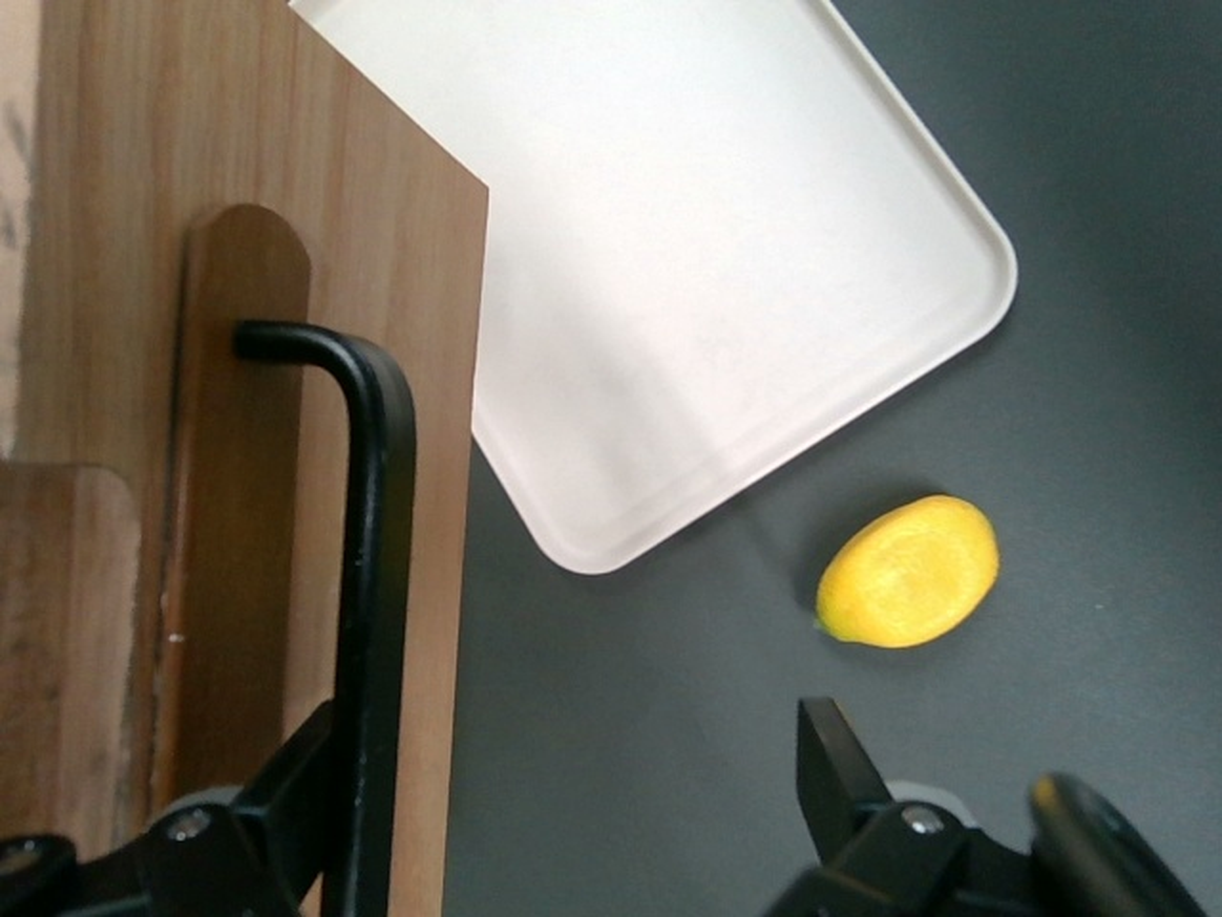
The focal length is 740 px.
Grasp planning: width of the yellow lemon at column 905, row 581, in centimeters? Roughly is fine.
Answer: 5 cm
